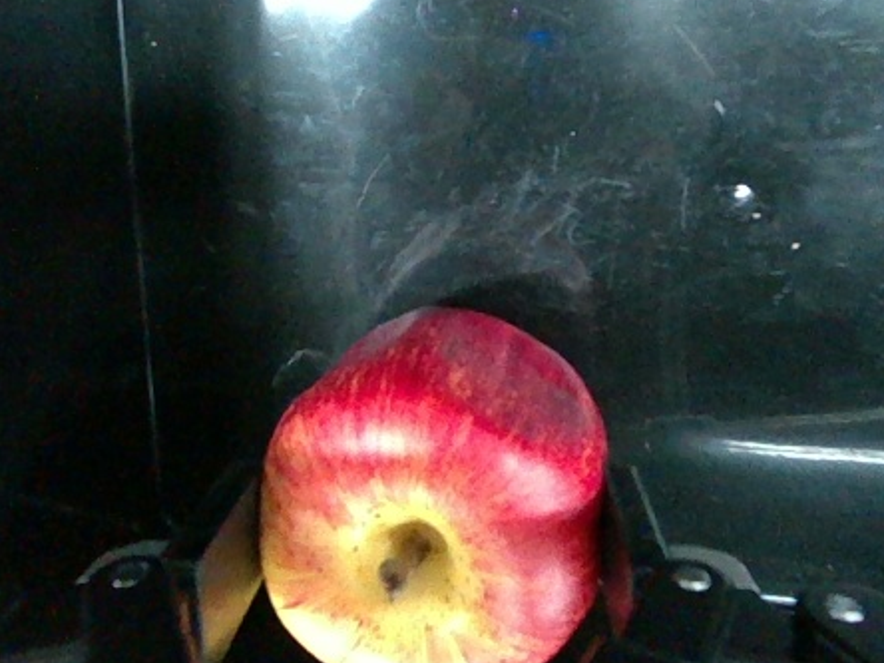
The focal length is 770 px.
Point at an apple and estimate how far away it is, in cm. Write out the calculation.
Position in the image: (437, 502)
Endpoints: (261, 493), (599, 515)
Size in pixels = √((599 − 261)² + (515 − 493)²) = 339 px
Physical size ≈ 6.3 cm
Depth = focal length × physical size / size in pixels = 770 × 6.3 / 339 = 14.3 cm
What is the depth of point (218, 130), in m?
0.190
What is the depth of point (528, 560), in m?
0.134
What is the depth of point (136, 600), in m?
0.106
